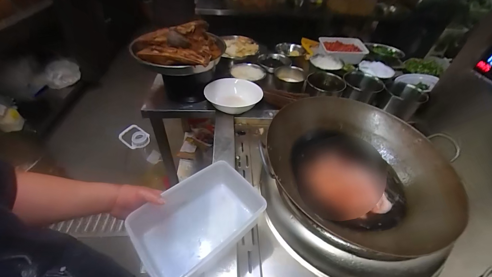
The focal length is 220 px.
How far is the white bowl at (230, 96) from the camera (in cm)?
87.2
